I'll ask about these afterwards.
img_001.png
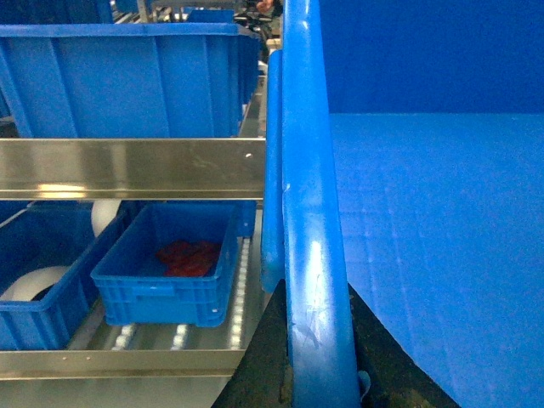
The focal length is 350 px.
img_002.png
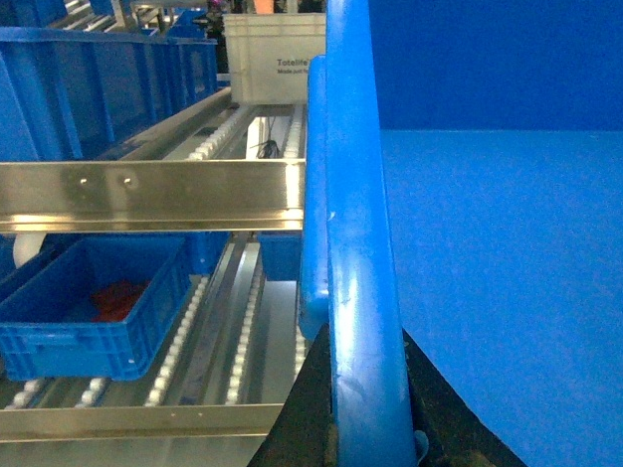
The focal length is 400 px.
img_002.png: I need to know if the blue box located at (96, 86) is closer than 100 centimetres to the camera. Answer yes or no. Yes.
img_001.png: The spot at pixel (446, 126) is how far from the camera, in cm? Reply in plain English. The camera sees the spot at pixel (446, 126) at a depth of 31.4 centimetres.
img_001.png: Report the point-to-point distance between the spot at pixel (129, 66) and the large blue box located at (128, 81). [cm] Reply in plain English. The distance of the spot at pixel (129, 66) from the large blue box located at (128, 81) is about 1.9 centimetres.
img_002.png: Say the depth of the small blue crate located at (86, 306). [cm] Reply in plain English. In camera coordinates, the small blue crate located at (86, 306) has a depth of 115.0 centimetres.
